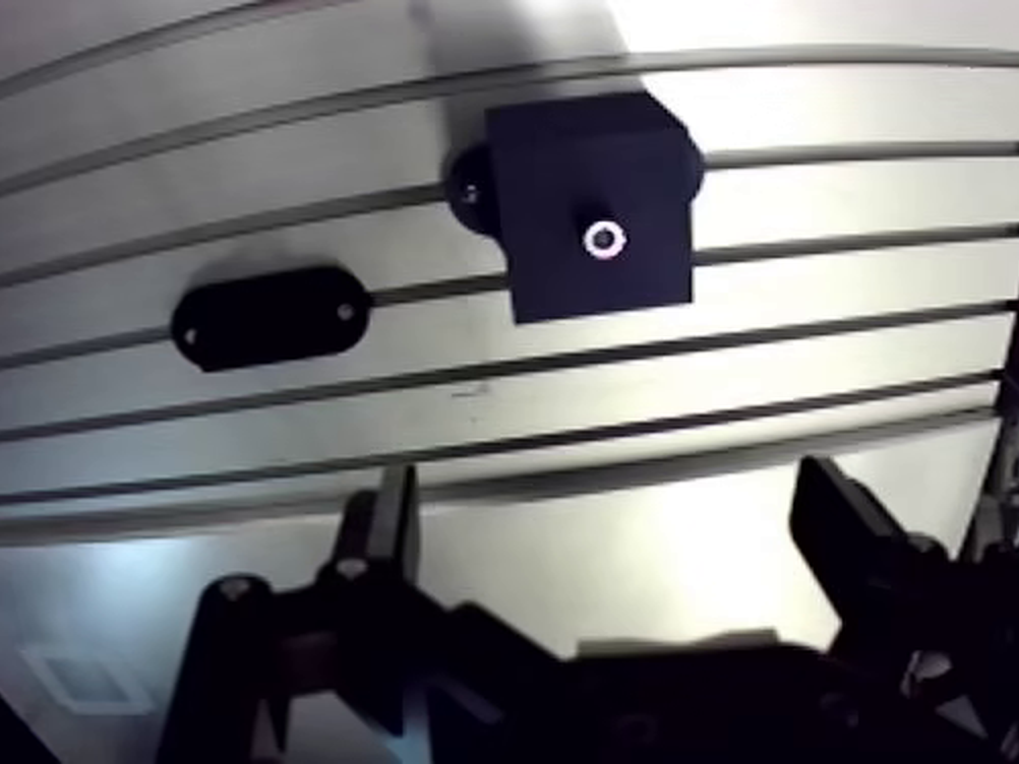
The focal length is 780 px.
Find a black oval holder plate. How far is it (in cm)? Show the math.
Location: (279, 317)
Opposite edges: (265, 276), (278, 363)
Size in pixels = √((278 - 265)² + (363 - 276)²) = 88 px
Physical size ≈ 4.3 cm
Depth = focal length × physical size / size in pixels = 780 × 4.3 / 88 = 38.1 cm
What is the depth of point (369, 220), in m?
0.360
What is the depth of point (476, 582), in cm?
48.6
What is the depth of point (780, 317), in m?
0.392
